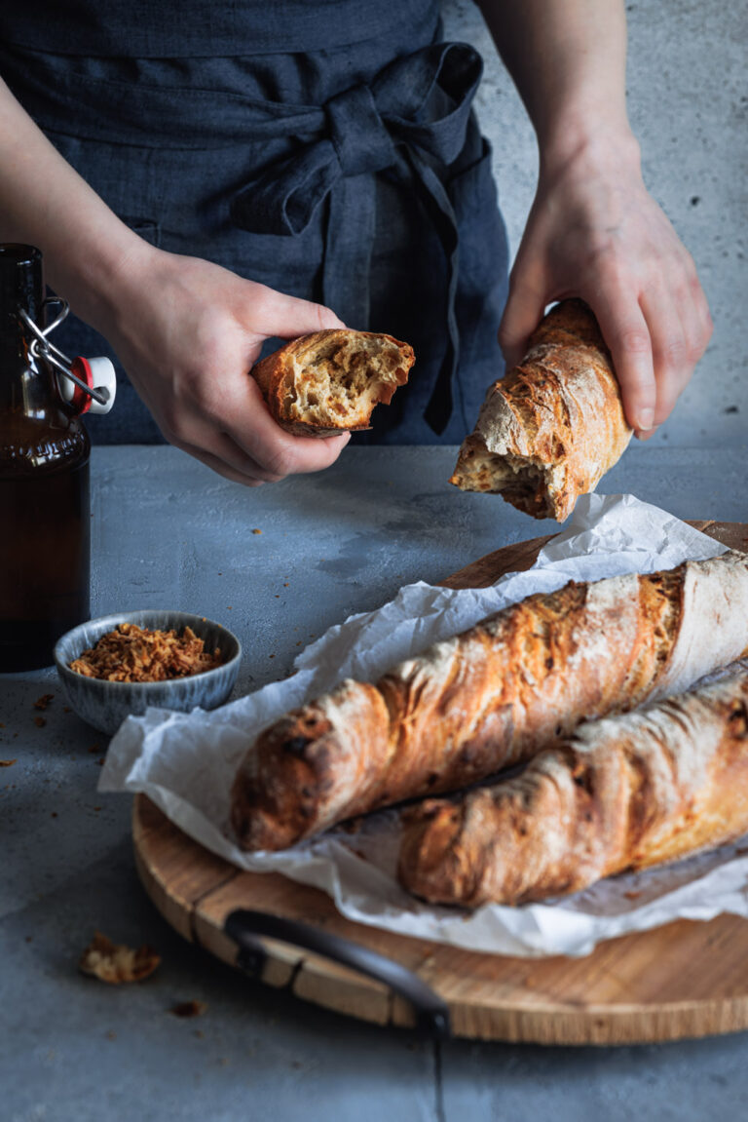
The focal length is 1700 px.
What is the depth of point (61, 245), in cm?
111.4
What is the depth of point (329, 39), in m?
1.338
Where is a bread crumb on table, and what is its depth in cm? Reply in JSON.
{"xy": [117, 960], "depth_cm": 80.4}
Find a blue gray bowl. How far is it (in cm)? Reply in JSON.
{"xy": [142, 696], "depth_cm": 92.6}
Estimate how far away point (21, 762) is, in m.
0.946
